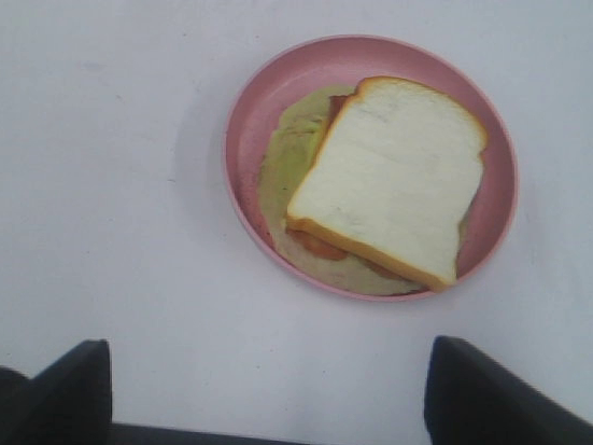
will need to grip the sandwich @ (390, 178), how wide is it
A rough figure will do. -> 6 in
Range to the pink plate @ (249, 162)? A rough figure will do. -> 15 in
